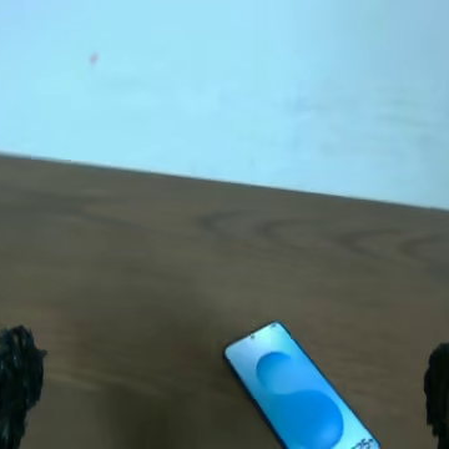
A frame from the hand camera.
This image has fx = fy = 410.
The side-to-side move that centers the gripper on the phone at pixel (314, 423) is 73 mm right.
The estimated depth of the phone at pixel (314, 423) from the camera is 362 mm.
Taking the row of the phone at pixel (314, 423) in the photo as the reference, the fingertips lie above it.
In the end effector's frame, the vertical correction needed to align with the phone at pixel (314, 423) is 247 mm down.
